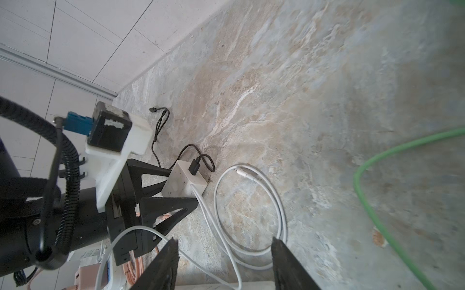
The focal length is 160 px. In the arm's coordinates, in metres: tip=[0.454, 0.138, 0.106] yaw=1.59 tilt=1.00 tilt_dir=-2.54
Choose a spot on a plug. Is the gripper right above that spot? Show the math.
Plug: at (194, 166)
Spot straight below the gripper: (280, 233)
Gap right in the image ~ -0.107 m
Gap up in the image ~ 0.076 m
Image right, in the arm's axes = (cos(yaw), sin(yaw)) = (cos(1.59), sin(1.59)) = (-0.019, 1.000)
Image up, in the arm's axes = (-sin(yaw), cos(yaw)) = (-1.000, -0.019)
Move = gap right * image right + gap up * image up = -0.107 * (-0.019, 1.000) + 0.076 * (-1.000, -0.019) = (-0.074, -0.108) m
Goal = tip + move = (0.454, 0.138) + (-0.074, -0.108) = (0.380, 0.030) m
Length of the move = sqrt((-0.074)**2 + (-0.108)**2) = 0.131 m
Lined up (within 0.02 m)? 0.131 >= 0.02, so no
